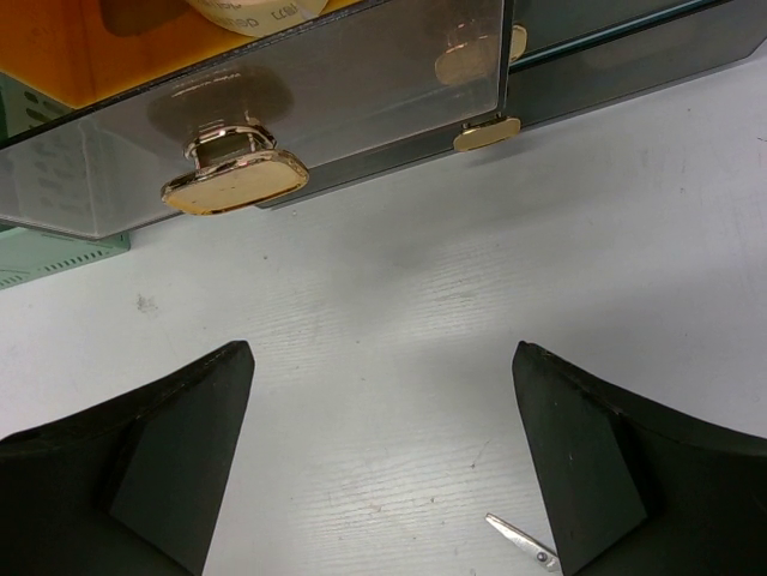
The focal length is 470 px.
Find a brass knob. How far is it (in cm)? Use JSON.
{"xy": [243, 171], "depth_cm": 11.9}
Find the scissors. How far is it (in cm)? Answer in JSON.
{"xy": [547, 558], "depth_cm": 29.0}
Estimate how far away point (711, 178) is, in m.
0.285
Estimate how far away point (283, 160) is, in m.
0.121
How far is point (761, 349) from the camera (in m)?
0.273
